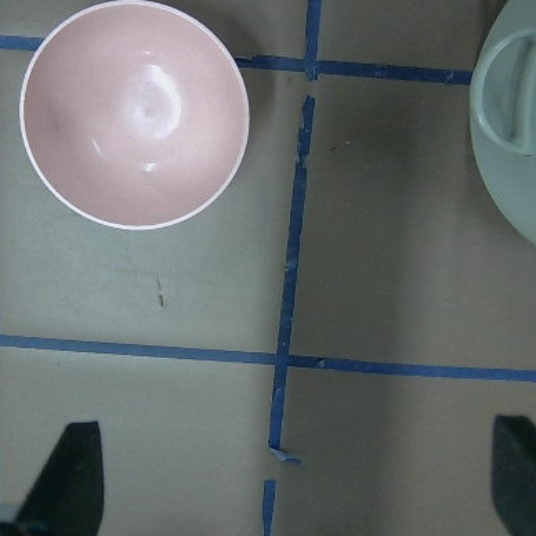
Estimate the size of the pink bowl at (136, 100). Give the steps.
Real size: about 15.1 cm
Edges: (134, 0), (134, 228)
Size in the image = 228 - 0 = 228 px
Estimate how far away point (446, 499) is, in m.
0.551
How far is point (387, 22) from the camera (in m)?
0.469
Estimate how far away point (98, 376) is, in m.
0.527
